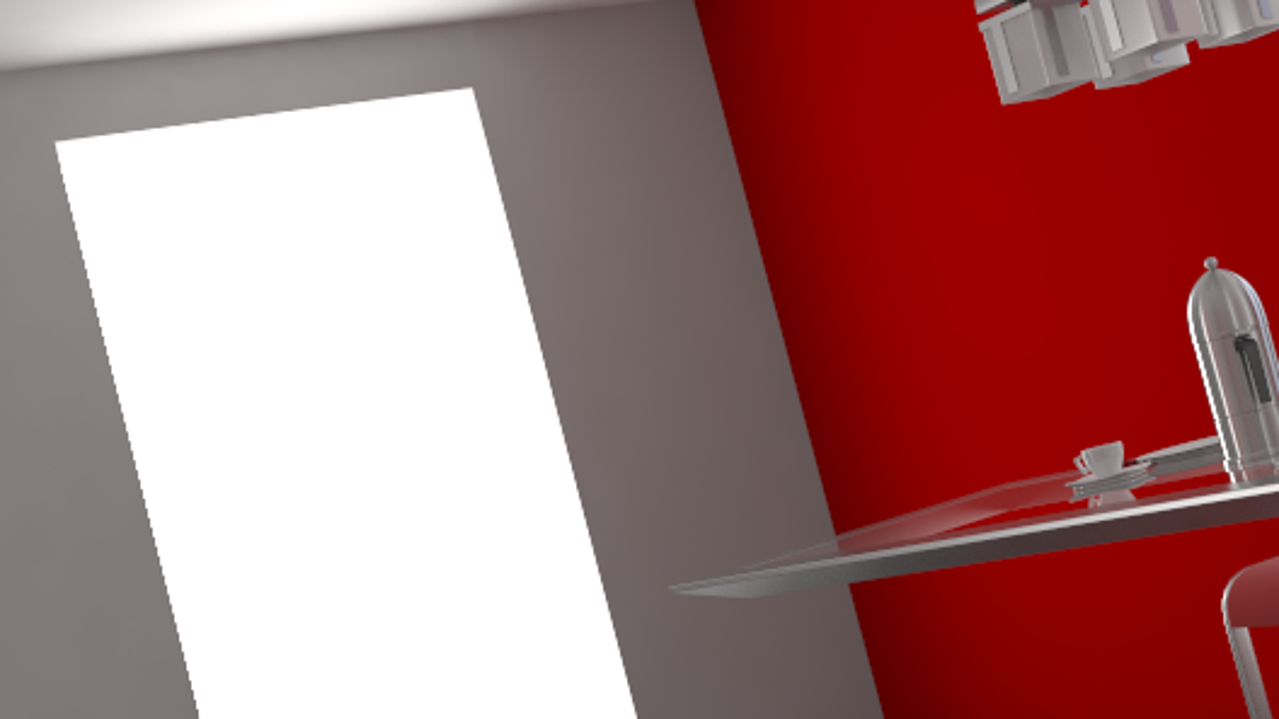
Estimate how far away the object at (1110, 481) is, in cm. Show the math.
Edge pixels: (1071, 492), (1150, 469)
True span ≈ 12.6 cm
Span in the image = √((1150 - 1071)² + (492 - 469)²) = 82 px
Focal length ≈ 2150 px
Distance = focal length × true span / span in the image = 2150 × 12.6 / 82 = 330.4 cm
